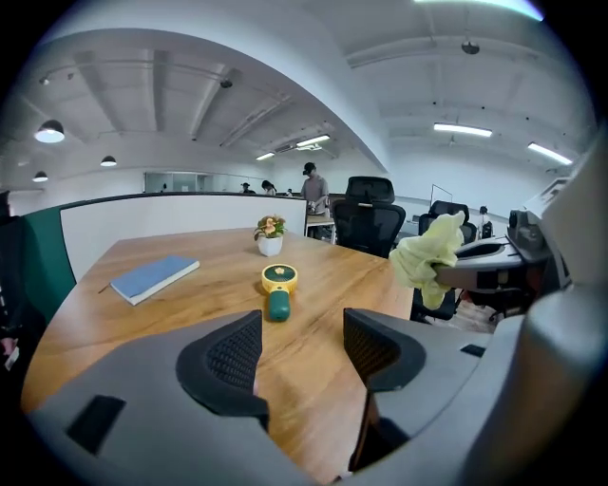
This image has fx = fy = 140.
Operator: In this picture, how far from the camera is the surface at (309, 329)? Use centimeters. Number only.
Robot: 21.7
Operator: What's the z-distance of the surface at (409, 216) from the camera? Use centimeters. Number only.
Robot: 360.0
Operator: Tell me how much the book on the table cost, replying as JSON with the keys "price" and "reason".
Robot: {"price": null, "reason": "The photo doesn't show what the book cost, so I can't tell."}
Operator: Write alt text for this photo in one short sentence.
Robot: A gripper reaches over a wooden table with a blue book, a small potted plant and a yellow and green object in an office.
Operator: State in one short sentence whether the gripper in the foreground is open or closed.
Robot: The gripper is open, with a gap between its two jaws.
